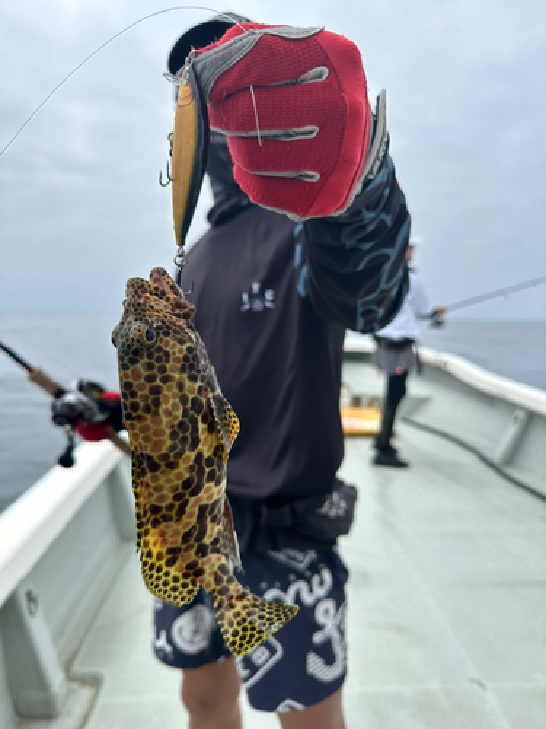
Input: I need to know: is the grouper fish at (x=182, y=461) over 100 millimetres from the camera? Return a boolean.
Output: true
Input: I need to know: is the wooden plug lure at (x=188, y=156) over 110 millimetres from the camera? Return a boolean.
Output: true
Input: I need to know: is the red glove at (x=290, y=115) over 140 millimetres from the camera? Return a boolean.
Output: true
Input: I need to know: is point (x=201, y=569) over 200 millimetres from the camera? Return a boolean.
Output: true
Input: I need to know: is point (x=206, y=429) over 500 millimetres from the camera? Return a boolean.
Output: false
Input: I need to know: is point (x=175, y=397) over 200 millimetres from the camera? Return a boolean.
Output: true
